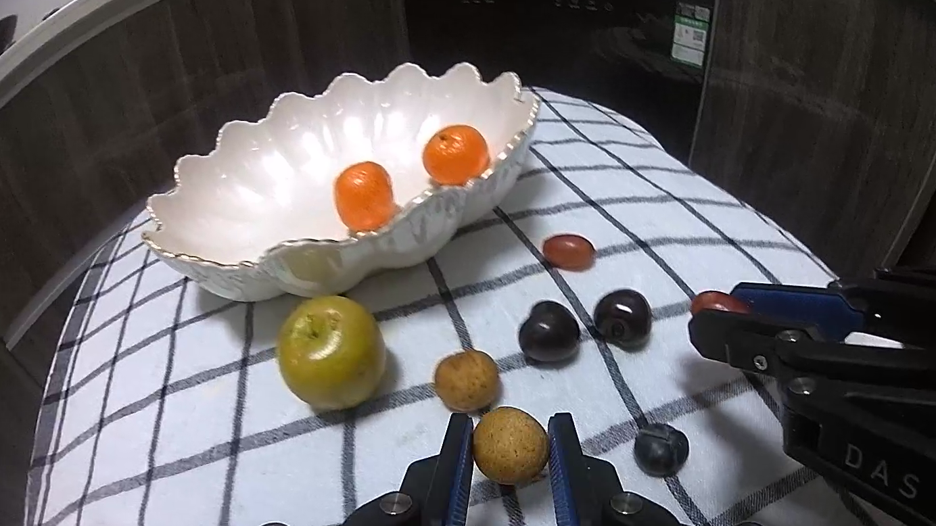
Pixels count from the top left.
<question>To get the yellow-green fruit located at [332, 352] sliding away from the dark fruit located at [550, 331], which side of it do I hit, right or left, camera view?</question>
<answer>Right.</answer>
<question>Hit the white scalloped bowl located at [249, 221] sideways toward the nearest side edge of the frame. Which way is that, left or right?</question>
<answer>Left.</answer>
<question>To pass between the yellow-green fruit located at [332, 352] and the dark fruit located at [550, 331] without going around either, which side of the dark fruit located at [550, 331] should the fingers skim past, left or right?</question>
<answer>Left.</answer>
